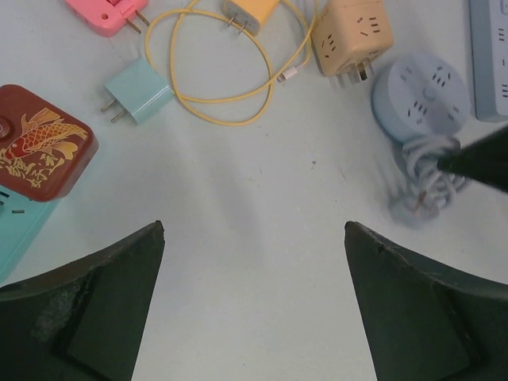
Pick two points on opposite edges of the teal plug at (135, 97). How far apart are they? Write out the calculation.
Physical span ≈ 4.3 cm
Endpoints: (117, 75), (150, 116)
Span in pixels = √((150 - 117)² + (116 - 75)²) = 53 px
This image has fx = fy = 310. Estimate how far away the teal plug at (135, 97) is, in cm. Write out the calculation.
Distance = focal length · physical span / span in pixels = 310 · 4.3 / 53 = 25.2 cm
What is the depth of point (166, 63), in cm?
29.8
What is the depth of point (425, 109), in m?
0.330
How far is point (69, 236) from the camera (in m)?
0.264
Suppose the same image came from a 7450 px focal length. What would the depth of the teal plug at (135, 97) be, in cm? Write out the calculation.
Distance = focal length · physical span / span in pixels = 7450 · 4.3 / 53 = 604.4 cm
